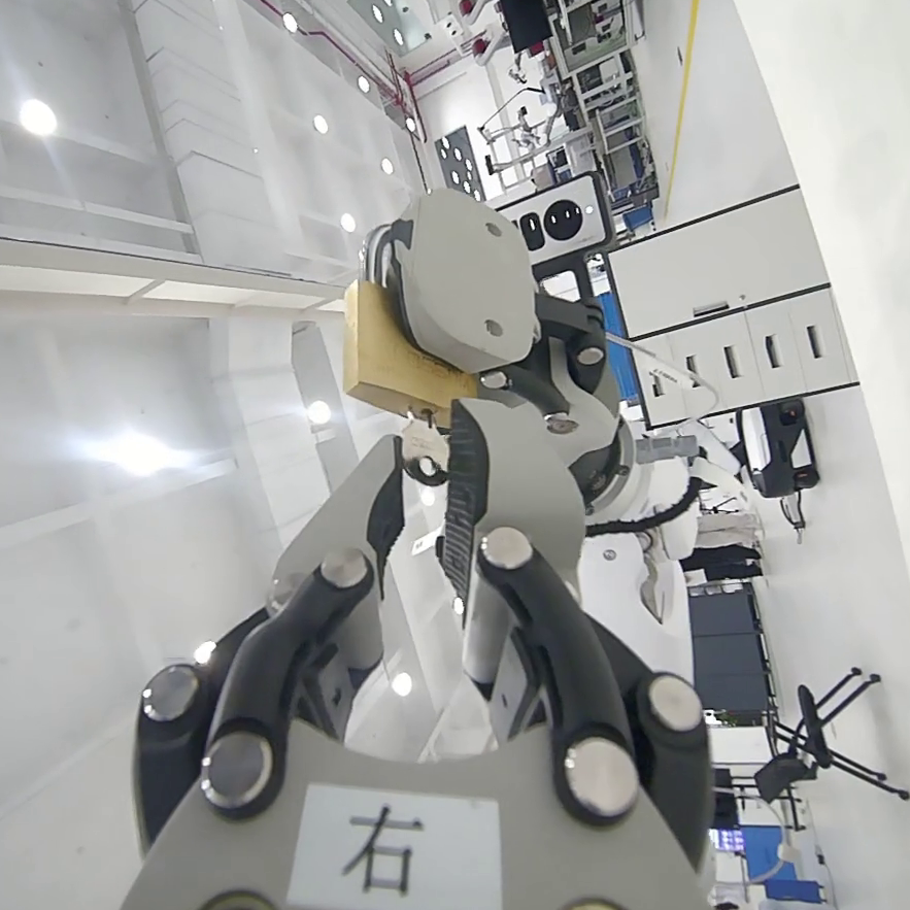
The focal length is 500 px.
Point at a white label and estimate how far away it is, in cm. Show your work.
Pixel: (370, 851)
Opposite edges: (297, 845), (500, 864)
Size in the image = sqrt((500 - 297)**2 + (864 - 845)**2) = 204 px
Physical size ~ 2.1 cm
Distance = focal length * physical size / size in the image = 500 * 2.1 / 204 = 5.1 cm
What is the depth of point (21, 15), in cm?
326.8
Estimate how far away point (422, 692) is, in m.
5.010
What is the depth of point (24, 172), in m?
3.171
